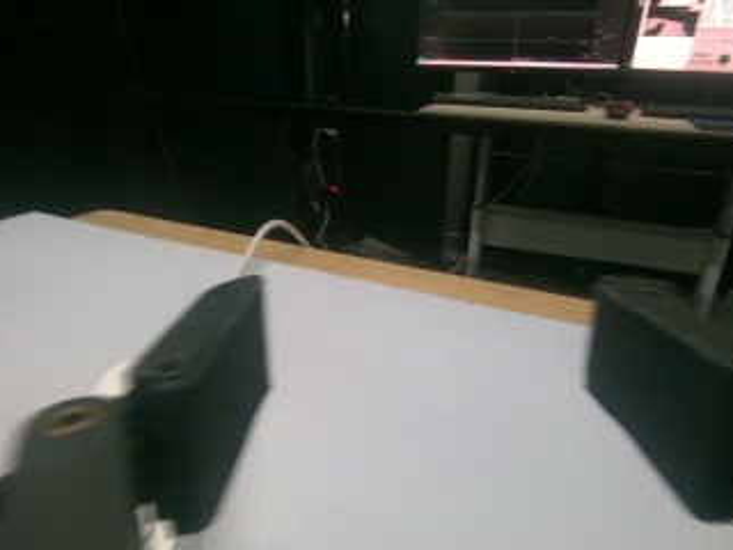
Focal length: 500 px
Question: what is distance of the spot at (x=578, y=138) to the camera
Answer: approx. 1085 millimeters

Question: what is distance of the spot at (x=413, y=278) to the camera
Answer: approx. 550 millimeters

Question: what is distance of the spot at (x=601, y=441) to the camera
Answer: approx. 301 millimeters

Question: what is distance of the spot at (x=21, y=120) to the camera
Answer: approx. 1095 millimeters

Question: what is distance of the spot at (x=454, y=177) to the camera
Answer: approx. 2075 millimeters

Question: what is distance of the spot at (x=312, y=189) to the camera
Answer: approx. 2227 millimeters

